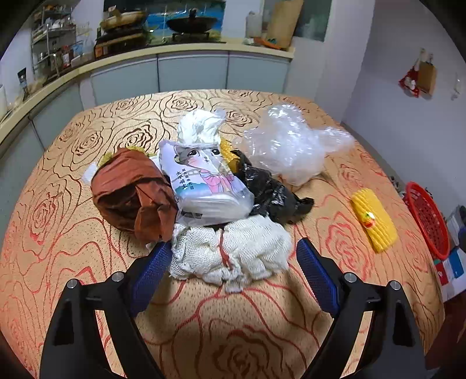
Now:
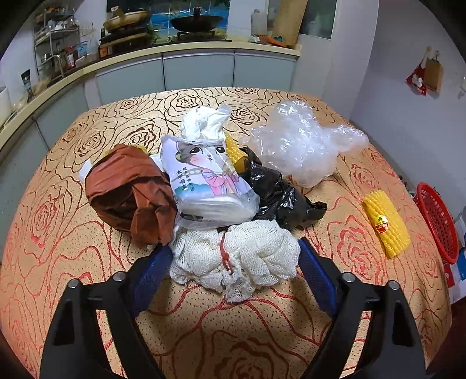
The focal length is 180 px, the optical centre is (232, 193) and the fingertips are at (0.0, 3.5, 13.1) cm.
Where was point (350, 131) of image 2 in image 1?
[338, 133]
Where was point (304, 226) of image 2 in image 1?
[294, 221]
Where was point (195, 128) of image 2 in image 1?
[192, 131]
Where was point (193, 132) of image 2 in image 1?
[190, 136]
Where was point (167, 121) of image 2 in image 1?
[162, 122]
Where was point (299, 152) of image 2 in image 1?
[288, 152]
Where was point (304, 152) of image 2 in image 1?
[293, 152]
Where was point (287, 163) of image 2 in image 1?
[278, 163]
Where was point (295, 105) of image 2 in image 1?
[285, 108]
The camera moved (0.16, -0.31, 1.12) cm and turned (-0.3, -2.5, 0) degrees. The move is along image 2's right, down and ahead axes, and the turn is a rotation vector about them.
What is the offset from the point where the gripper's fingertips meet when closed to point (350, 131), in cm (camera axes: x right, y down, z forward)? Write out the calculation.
Match in image 1: (338, 133)
Lens distortion: too large to triangulate
Depth: about 14.4 cm
Right of the camera: about 11.8 cm
Down from the camera: about -6.2 cm
From the fingertips = (right, down, depth) - fingertips = (11.8, -6.2, 14.4) - (0.0, 3.5, 13.1) = (11.8, -9.7, 1.3) cm
Between the fingers? no
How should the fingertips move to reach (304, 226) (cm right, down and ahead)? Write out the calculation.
Match in image 1: (294, 221)
Lens distortion: small
Corrected for the turn = (294, 221) rotated by (0.3, 2.5, 0) degrees = (303, 220)
Shift in y = 220 - 226 = -6 px, too small to triangulate
Depth: about 14.7 cm
Right of the camera: about 6.3 cm
Down from the camera: about 2.9 cm
From the fingertips = (right, down, depth) - fingertips = (6.3, 2.9, 14.7) - (0.0, 3.5, 13.1) = (6.3, -0.6, 1.6) cm
Between the fingers? no
